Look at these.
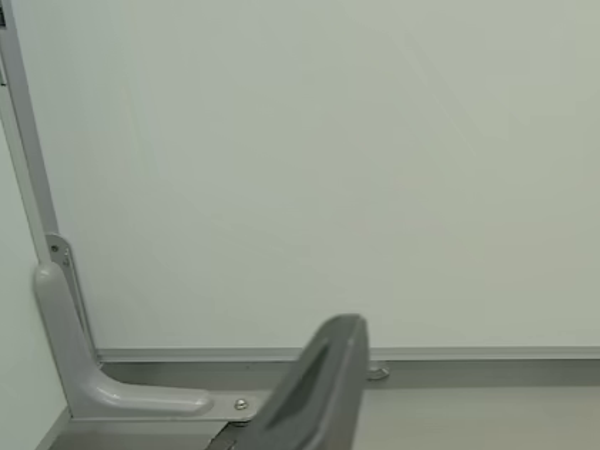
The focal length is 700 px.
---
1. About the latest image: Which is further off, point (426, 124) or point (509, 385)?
Point (509, 385).
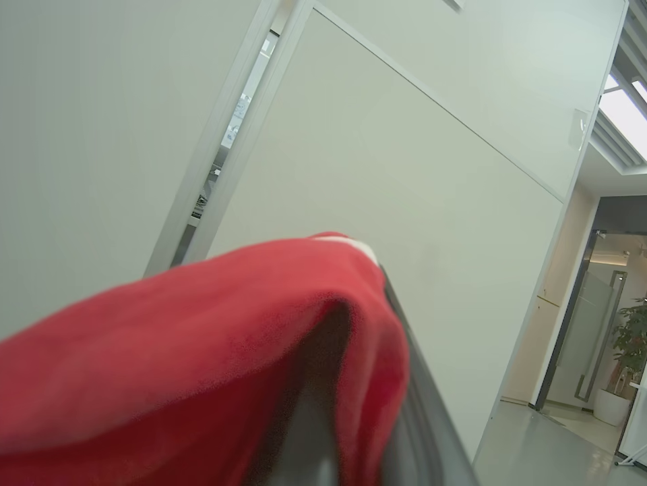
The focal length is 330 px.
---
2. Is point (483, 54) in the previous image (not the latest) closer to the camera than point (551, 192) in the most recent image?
Yes.
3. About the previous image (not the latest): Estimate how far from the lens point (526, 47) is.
761 mm.
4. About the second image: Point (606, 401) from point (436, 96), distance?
4348 mm.
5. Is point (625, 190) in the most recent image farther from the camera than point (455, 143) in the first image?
Yes.
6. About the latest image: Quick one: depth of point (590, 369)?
3563 mm.
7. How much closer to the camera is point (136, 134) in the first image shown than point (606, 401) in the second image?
2479 mm.
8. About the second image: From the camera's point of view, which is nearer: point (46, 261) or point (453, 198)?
Point (46, 261).
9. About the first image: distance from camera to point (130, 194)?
887 mm.
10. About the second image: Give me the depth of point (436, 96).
796 mm.
